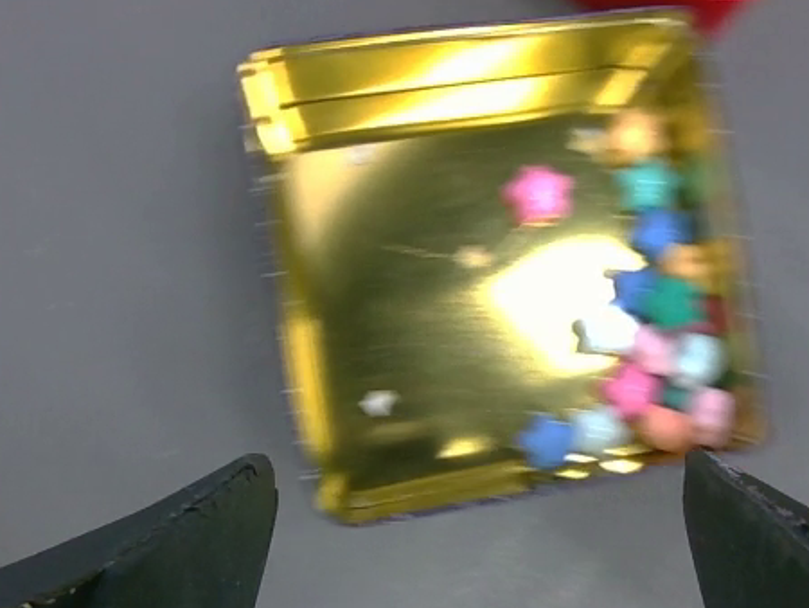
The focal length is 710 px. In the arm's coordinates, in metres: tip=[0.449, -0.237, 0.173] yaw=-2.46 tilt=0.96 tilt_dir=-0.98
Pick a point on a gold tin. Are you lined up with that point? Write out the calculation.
Gold tin: at (387, 141)
Spot straight below the gripper: (436, 455)
Gap right in the image ≈ -0.022 m
Gap up in the image ≈ 0.129 m
Image right, in the arm's axes = (cos(yaw), sin(yaw)) = (cos(-2.46), sin(-2.46)) = (-0.777, -0.630)
Image up, in the arm's axes = (-sin(yaw), cos(yaw)) = (0.630, -0.777)
Move = gap right * image right + gap up * image up = -0.022 * (-0.777, -0.630) + 0.129 * (0.630, -0.777) = (0.098, -0.086) m
Target = tip + move = (0.449, -0.237) + (0.098, -0.086) = (0.547, -0.323) m
Distance to move = sqrt(0.098^2 + (-0.086)^2) = 0.130 m
Lined up (within 0.02 m)? 0.130 >= 0.02, so no
